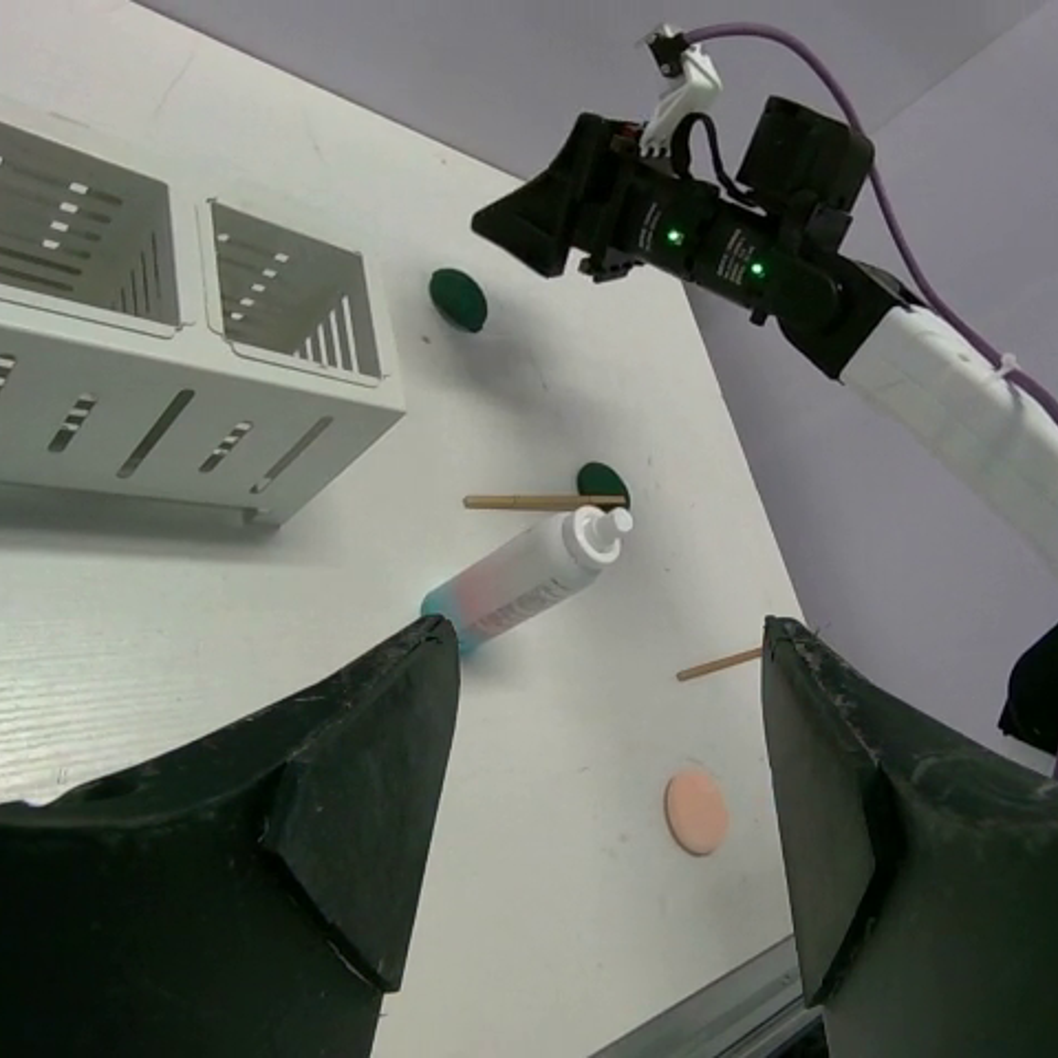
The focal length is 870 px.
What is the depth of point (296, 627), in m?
0.467
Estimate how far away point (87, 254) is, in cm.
38.6
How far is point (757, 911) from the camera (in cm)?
63.6
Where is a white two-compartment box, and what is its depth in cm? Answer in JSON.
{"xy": [166, 336], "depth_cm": 33.1}
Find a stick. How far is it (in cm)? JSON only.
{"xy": [702, 671], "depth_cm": 70.4}
